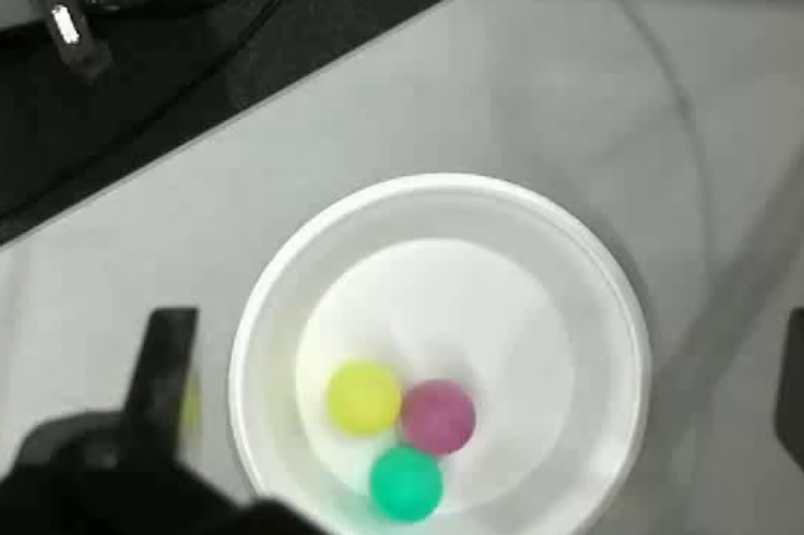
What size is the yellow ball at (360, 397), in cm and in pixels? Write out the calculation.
Actual size ≈ 3.9 cm
Opposite edges: (326, 397), (401, 397)
Size in the image = 401 − 326 = 75 px
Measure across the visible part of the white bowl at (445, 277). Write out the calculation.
Actual size ≈ 22.4 cm
Opposite edges: (270, 264), (622, 480)
Size in the image = √((622 − 270)² + (480 − 264)²) = 413 px
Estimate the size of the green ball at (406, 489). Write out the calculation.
Actual size ≈ 3.8 cm
Opposite edges: (406, 446), (406, 521)
Size in the image = 521 − 446 = 75 px
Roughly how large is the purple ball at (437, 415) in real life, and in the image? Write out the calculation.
Actual size ≈ 3.9 cm
Opposite edges: (437, 380), (437, 455)
Size in the image = 455 − 380 = 75 px
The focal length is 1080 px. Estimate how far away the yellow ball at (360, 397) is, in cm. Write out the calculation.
Depth = focal length × actual size ÷ size in the image = 1080 × 3.9 ÷ 75 = 56.2 cm
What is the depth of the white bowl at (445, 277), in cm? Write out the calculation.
Depth = focal length × actual size ÷ size in the image = 1080 × 22.4 ÷ 413 = 58.6 cm
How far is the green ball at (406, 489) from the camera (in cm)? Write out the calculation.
Depth = focal length × actual size ÷ size in the image = 1080 × 3.8 ÷ 75 = 54.7 cm
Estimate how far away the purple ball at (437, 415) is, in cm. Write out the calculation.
Depth = focal length × actual size ÷ size in the image = 1080 × 3.9 ÷ 75 = 56.2 cm
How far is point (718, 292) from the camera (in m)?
0.60
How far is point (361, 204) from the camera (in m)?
0.55
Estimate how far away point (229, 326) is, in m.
0.58
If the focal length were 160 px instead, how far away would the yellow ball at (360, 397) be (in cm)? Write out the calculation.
Depth = focal length × actual size ÷ size in the image = 160 × 3.9 ÷ 75 = 8.3 cm
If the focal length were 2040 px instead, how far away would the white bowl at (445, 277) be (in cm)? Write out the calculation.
Depth = focal length × actual size ÷ size in the image = 2040 × 22.4 ÷ 413 = 110.6 cm
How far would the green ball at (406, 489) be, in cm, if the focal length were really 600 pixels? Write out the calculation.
Depth = focal length × actual size ÷ size in the image = 600 × 3.8 ÷ 75 = 30.4 cm
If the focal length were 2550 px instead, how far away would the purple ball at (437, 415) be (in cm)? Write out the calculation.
Depth = focal length × actual size ÷ size in the image = 2550 × 3.9 ÷ 75 = 132.6 cm
